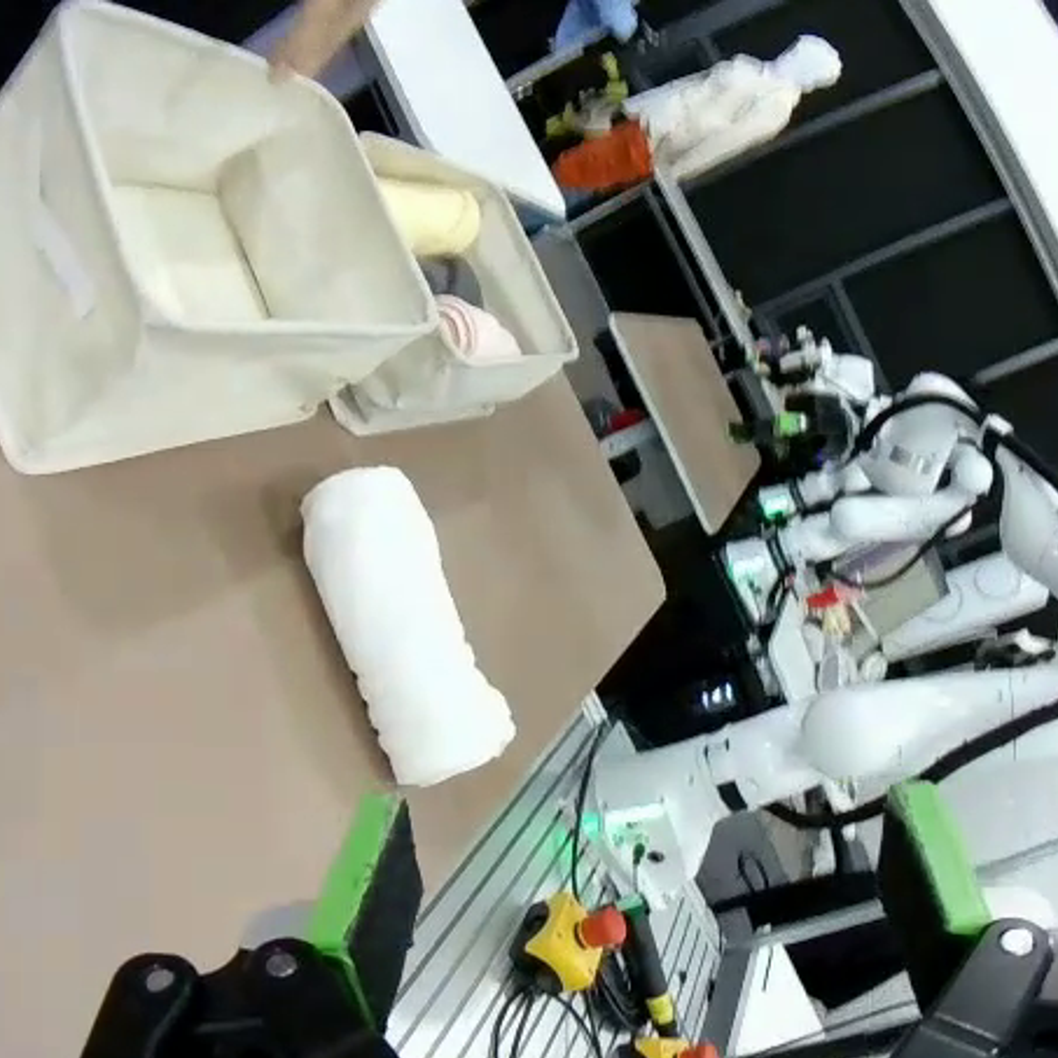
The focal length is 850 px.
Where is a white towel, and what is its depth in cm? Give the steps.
Pixel: (402, 622)
Edges: (338, 472), (463, 772)
Size in the image = sqrt((463 - 338)^2 + (772 - 472)^2) = 325 px
Actual size ≈ 20.2 cm
Depth = focal length * actual size / size in the image = 850 * 20.2 / 325 = 52.8 cm
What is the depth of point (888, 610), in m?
3.106
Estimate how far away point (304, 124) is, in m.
0.517
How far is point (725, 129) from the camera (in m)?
2.690
